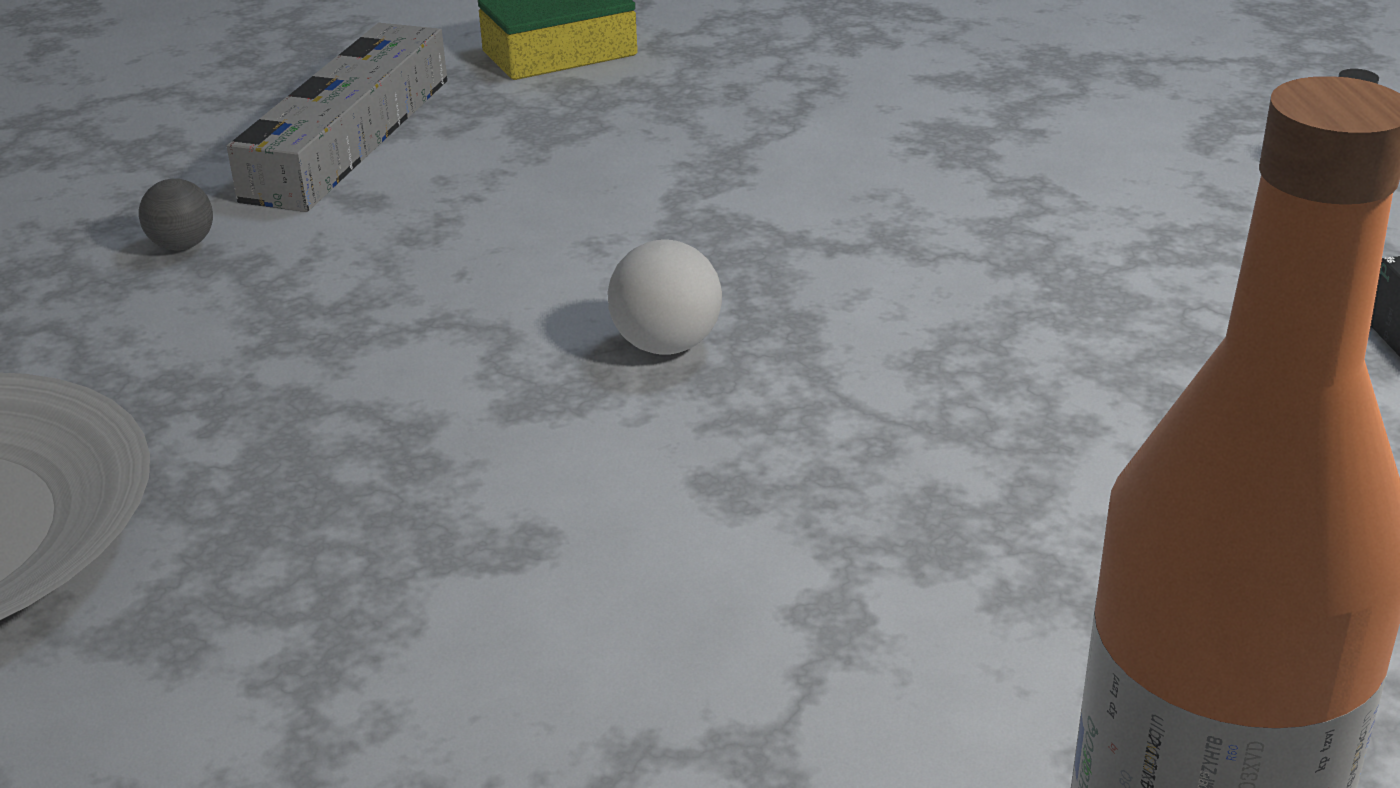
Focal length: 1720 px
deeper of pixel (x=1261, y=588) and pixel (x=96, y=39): pixel (x=96, y=39)
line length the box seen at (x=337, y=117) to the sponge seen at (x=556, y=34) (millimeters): 192
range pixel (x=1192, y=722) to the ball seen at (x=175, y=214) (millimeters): 677
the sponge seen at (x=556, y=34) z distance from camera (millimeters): 1151
